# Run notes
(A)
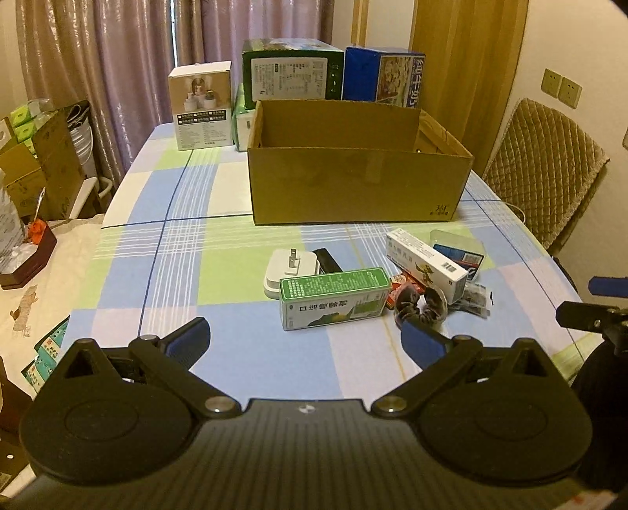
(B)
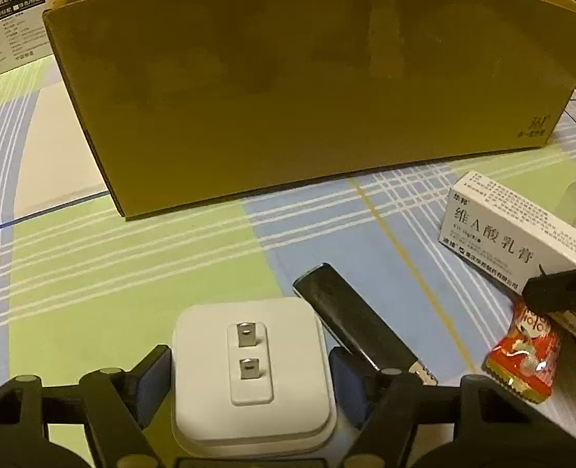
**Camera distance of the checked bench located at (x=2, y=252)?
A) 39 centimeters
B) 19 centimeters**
B) 19 centimeters

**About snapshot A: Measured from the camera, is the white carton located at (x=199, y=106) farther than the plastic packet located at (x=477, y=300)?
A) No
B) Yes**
B) Yes

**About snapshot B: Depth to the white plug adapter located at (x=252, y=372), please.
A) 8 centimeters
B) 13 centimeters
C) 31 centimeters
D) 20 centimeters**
B) 13 centimeters

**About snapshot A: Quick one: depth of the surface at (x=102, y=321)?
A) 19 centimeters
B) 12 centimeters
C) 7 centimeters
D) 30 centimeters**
D) 30 centimeters

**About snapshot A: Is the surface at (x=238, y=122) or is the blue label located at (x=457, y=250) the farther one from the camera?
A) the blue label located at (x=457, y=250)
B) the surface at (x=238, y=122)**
B) the surface at (x=238, y=122)

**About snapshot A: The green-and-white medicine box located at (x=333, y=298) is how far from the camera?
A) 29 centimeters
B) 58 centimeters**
A) 29 centimeters

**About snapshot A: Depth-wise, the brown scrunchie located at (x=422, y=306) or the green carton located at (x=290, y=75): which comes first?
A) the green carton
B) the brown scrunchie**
B) the brown scrunchie

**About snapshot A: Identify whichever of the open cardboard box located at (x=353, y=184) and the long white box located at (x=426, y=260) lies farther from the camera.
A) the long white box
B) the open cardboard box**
B) the open cardboard box

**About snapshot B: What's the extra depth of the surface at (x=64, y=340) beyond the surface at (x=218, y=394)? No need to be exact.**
4 centimeters

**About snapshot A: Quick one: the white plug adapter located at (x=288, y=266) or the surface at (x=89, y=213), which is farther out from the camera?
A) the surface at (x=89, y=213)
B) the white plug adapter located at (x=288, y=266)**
A) the surface at (x=89, y=213)

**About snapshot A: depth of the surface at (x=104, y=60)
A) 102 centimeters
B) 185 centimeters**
A) 102 centimeters

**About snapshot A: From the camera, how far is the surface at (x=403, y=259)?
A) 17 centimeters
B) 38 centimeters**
B) 38 centimeters

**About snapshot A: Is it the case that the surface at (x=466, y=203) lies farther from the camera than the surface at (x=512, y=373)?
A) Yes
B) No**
A) Yes

